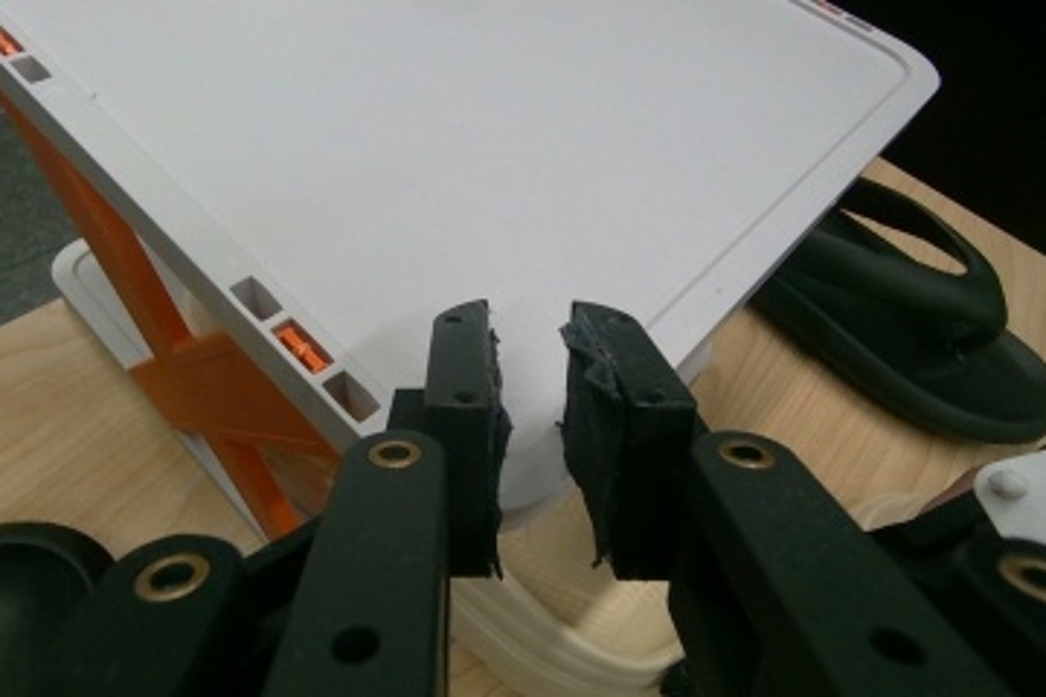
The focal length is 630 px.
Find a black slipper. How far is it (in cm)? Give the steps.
Position in the image: (902, 323)
Endpoints: (875, 398), (983, 257)
Size in pixels = sqrt((983 - 875)^2 + (398 - 257)^2) = 178 px
Real size ≈ 9.8 cm
Depth = focal length * real size / size in pixels = 630 * 9.8 / 178 = 34.7 cm
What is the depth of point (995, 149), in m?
0.641
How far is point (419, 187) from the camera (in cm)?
14.7
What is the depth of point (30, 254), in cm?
108.5
